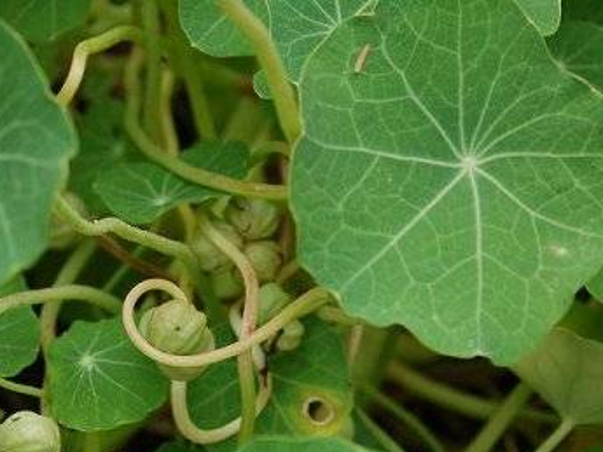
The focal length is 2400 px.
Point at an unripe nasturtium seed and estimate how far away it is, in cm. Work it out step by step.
Position in the image: (177, 334)
Edges: (163, 302), (198, 376)
Size in pixels = √((198 - 163)² + (376 - 302)²) = 82 px
Physical size ≈ 1.4 cm
Distance from the camera = focal length × physical size / size in pixels = 2400 × 1.4 / 82 = 41.0 cm
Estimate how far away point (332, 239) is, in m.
0.398
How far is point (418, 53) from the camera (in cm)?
40.5
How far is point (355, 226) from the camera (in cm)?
39.9
